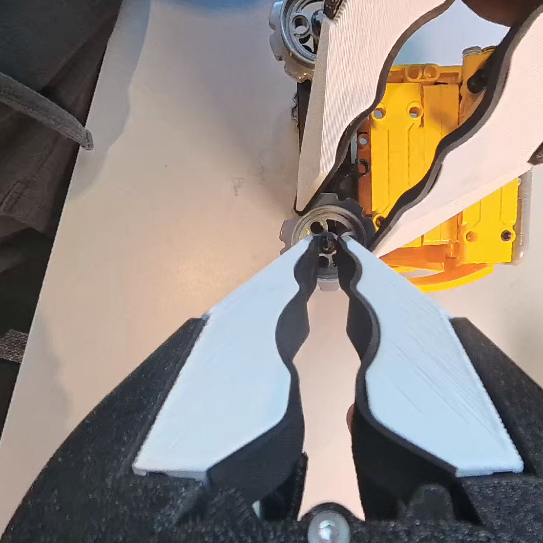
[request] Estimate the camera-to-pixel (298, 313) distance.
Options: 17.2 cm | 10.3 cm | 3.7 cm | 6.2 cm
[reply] 10.3 cm
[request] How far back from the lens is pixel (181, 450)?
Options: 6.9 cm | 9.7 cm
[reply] 6.9 cm
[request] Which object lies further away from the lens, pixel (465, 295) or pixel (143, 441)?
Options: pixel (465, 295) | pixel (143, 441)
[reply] pixel (465, 295)
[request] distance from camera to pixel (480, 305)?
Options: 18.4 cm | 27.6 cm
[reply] 27.6 cm
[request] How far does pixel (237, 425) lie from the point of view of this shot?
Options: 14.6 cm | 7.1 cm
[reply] 7.1 cm
